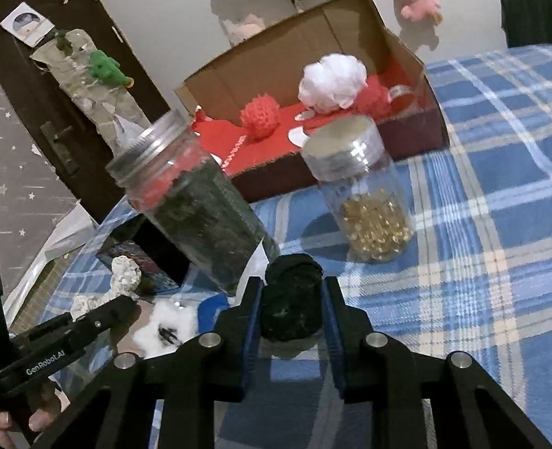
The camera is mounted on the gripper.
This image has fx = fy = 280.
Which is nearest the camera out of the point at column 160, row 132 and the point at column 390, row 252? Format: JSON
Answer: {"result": "point at column 160, row 132"}
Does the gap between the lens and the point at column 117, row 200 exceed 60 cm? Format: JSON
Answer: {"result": true}
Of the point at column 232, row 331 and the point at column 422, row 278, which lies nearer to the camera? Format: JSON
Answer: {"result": "point at column 232, row 331"}
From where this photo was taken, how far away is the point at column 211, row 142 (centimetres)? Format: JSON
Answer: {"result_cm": 45.9}
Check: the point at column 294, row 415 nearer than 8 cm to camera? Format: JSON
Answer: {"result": false}
